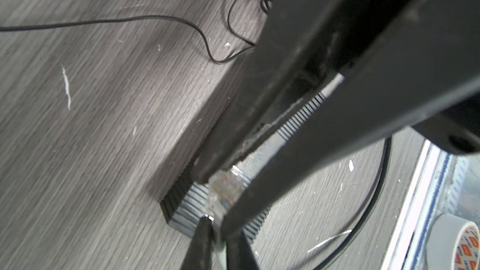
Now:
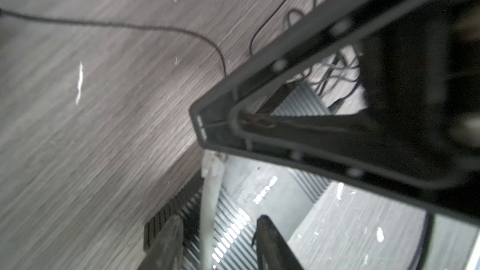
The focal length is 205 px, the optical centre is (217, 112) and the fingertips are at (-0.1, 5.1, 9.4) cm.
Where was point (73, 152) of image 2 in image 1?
[78, 155]
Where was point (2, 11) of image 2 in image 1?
out of view
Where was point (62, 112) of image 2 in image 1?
[57, 120]
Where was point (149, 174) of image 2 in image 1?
[155, 160]
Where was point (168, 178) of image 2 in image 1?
[173, 159]
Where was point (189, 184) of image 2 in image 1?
[192, 161]
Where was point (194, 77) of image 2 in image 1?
[180, 61]
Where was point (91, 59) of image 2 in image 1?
[72, 61]
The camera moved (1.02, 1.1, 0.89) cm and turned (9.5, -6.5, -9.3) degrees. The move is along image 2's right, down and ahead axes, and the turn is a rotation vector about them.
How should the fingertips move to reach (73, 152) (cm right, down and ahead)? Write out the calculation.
Same point in image 1: (78, 155)
Lens distortion: small
With the camera's turn undone = (78, 155) rotated by (-9.5, 6.5, 9.3) degrees = (98, 167)
Shift in x = 98 − 73 = 25 px
Pixels from centre = 98 − 217 = -119 px
Depth = (focal length × move right − pixels from centre × move ahead) ÷ shift = (205 × 1.02 − (-119) × 0.89) ÷ 25 = (209.1 − (-105.91)) ÷ 25 = 315.01 ÷ 25 = 12.6 cm
Right of the camera ≈ -8.9 cm
Down from the camera ≈ 2.3 cm
From the fingertips = (right, down, depth) − fingertips = (-8.9, 2.3, 12.6) − (-0.1, 5.1, 9.4) = (-8.8, -2.8, 3.2) cm
Between the fingers? no
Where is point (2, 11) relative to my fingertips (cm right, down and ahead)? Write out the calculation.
Same point in image 1: out of view, so can't triangulate
Depth ≈ 11.8 cm
Right of the camera ≈ -12.5 cm
Down from the camera ≈ -5.4 cm
From the fingertips = (right, down, depth) − fingertips = (-12.5, -5.4, 11.8) − (-0.1, 5.1, 9.4) = (-12.4, -10.5, 2.4) cm
Between the fingers? no
